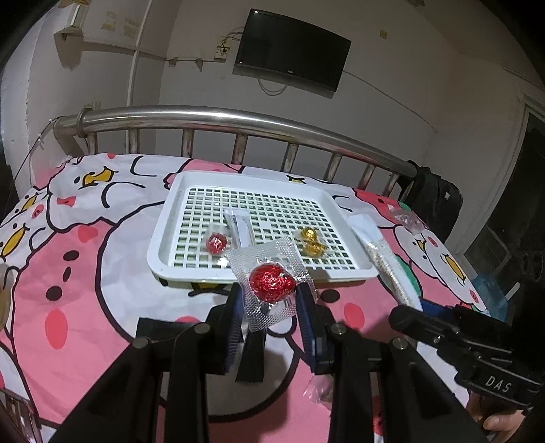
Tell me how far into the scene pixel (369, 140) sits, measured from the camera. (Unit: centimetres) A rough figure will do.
157 cm

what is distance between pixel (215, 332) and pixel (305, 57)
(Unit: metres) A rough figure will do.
1.58 m

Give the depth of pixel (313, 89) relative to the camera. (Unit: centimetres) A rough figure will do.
125 cm

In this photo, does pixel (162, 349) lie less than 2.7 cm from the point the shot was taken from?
no

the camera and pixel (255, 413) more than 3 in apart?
yes

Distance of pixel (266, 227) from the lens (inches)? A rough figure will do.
13 in

